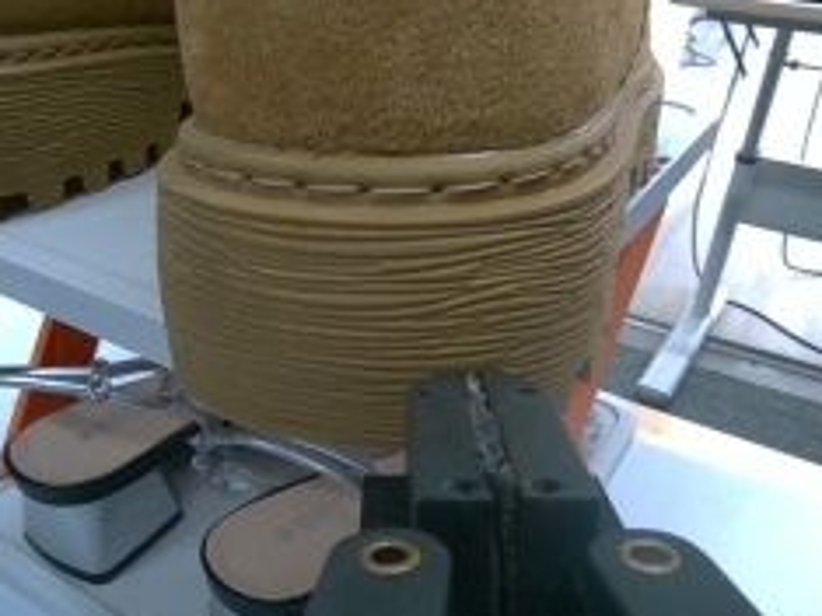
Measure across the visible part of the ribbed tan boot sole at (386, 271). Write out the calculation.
Physical size ~ 8.8 cm
Opposite edges: (167, 303), (621, 237)
Size in the image = sqrt((621 - 167)**2 + (303 - 237)**2) = 459 px
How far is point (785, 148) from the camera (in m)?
1.594
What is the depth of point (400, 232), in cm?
11.8
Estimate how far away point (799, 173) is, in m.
1.494
